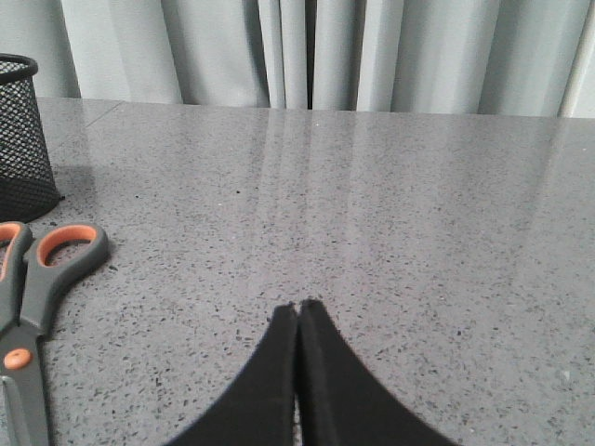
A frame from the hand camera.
greater camera distance (pixel (403, 197), pixel (318, 87)): pixel (318, 87)
depth to pixel (202, 83): 0.62 metres
sensor-to-pixel (468, 280) distance: 0.26 metres
